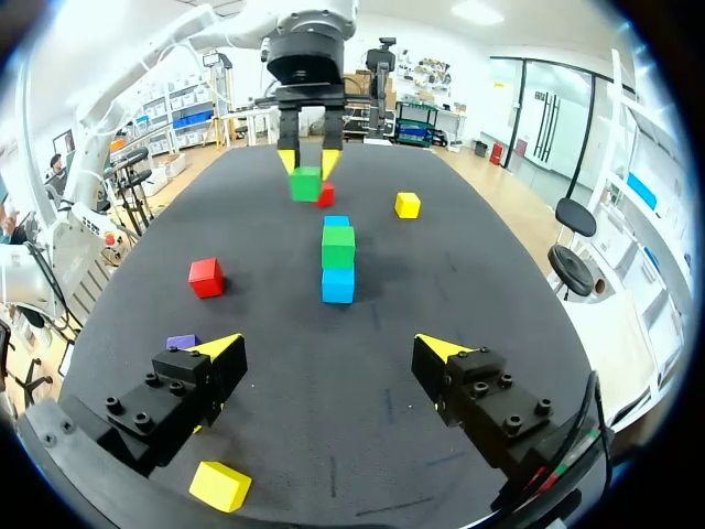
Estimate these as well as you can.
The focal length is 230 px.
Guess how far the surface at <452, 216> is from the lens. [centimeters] 36.9 cm.
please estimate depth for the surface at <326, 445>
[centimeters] 13.0 cm.
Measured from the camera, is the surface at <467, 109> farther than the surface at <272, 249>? Yes.
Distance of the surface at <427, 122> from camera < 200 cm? No.
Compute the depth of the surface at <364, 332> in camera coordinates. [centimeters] 20.8 cm.
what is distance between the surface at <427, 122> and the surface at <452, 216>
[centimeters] 405.1 cm.
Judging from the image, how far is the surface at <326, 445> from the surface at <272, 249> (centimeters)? 23.1 cm.
